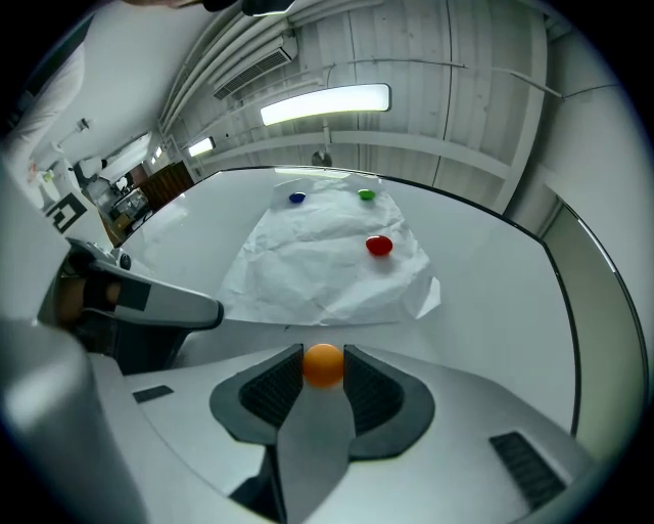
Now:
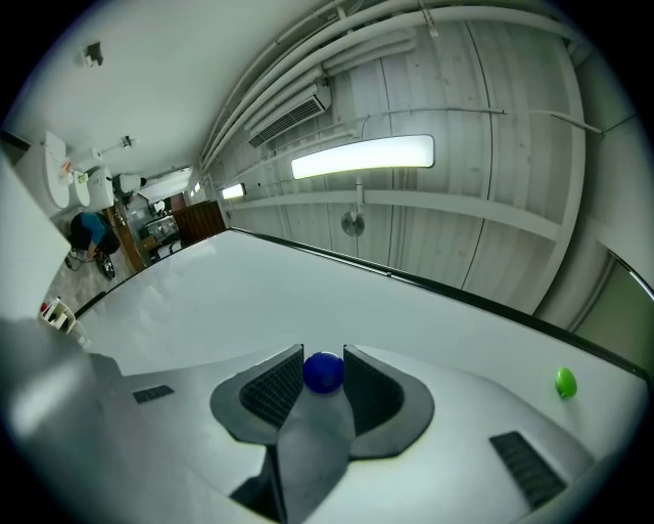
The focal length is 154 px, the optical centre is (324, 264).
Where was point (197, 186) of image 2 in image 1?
[158, 151]
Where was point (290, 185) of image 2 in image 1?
[260, 132]
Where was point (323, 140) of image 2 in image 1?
[290, 88]
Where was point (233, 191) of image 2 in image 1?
[201, 147]
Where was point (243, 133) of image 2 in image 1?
[207, 88]
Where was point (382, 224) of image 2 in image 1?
[350, 161]
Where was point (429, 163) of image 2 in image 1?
[385, 107]
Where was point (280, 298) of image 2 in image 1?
[273, 181]
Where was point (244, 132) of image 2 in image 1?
[208, 87]
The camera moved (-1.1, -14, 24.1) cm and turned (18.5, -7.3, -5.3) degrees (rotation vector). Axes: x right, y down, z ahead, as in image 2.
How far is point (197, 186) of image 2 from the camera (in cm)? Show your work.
In image 1: (158, 151)
Lens distortion: too large to triangulate
Depth by eye ≈ 396.5 cm
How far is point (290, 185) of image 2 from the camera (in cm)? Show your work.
In image 1: (260, 132)
Lens distortion: too large to triangulate
Depth by eye ≈ 192.0 cm
